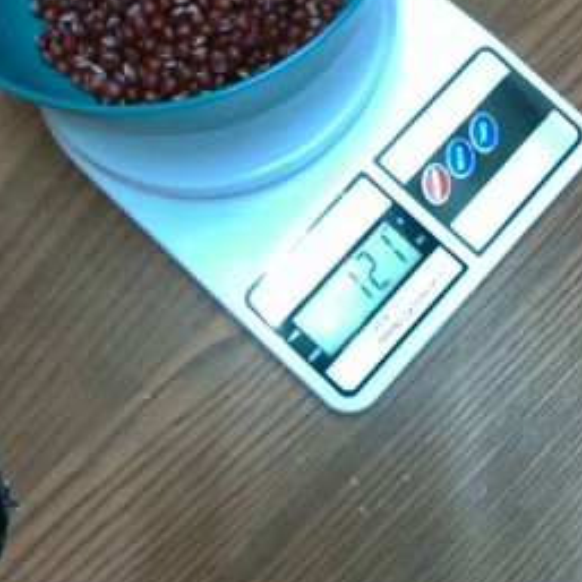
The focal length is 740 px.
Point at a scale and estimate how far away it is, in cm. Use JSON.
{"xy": [338, 211], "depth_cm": 28.2}
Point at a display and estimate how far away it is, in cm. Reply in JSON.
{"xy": [383, 259], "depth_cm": 28.0}
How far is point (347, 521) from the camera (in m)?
0.28
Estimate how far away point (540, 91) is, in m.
0.29
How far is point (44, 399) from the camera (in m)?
0.29
